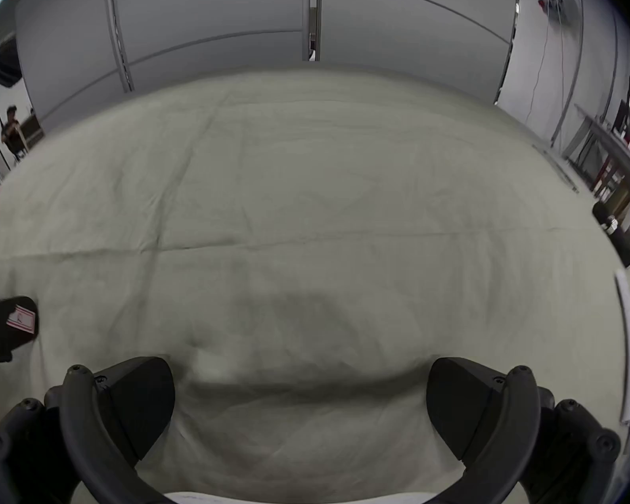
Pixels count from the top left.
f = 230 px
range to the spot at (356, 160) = 0.17 m
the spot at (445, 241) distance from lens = 0.15 m
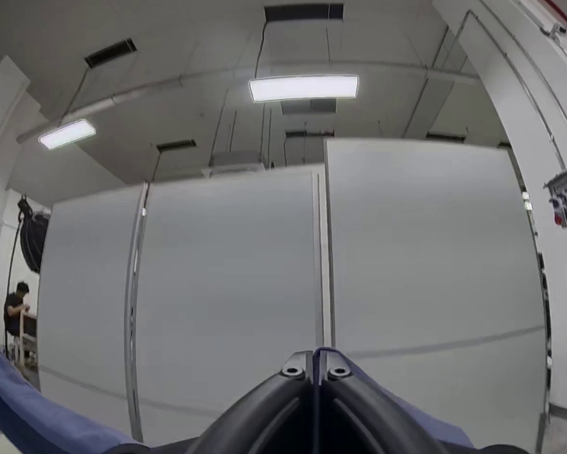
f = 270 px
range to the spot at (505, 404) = 0.84 m
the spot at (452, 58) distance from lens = 3.45 m
